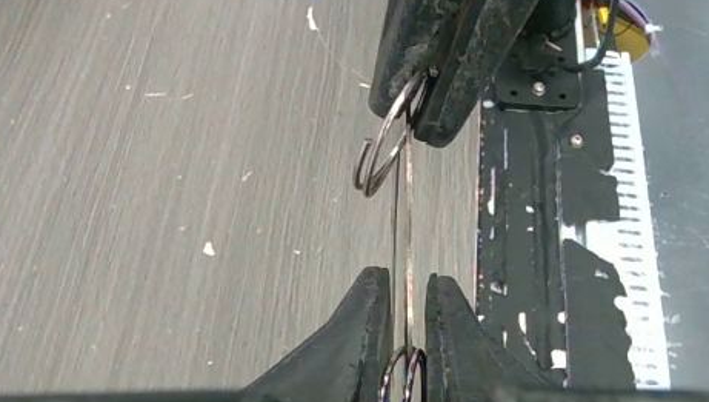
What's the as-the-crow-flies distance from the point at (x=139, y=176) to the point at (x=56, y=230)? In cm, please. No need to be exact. That's roughly 7 centimetres.
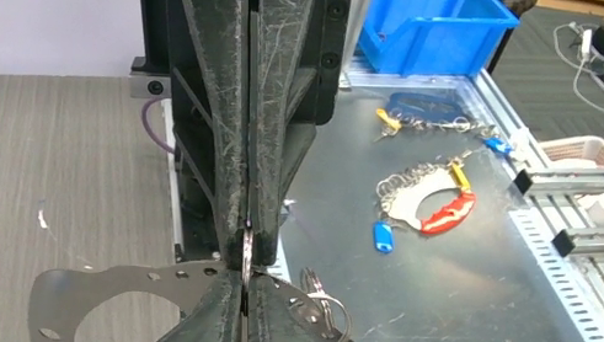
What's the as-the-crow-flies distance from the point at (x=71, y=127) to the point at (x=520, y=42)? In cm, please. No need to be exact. That's roughly 288 centimetres.
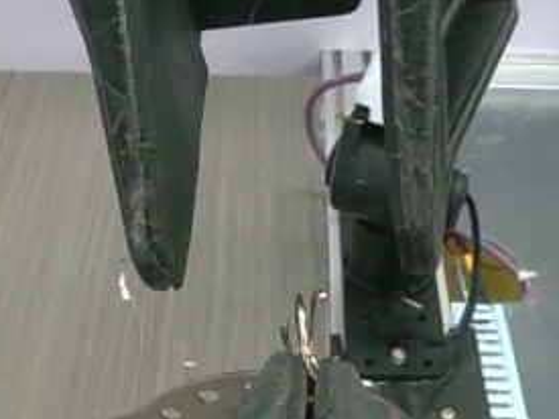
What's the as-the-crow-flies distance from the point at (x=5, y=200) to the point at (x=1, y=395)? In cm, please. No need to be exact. That's roughly 20 centimetres.
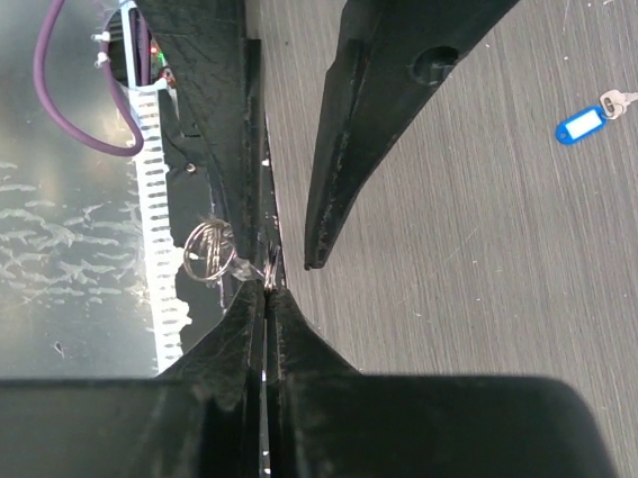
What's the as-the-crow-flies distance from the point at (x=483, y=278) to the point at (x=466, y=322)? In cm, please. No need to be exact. That's roughly 4 centimetres.
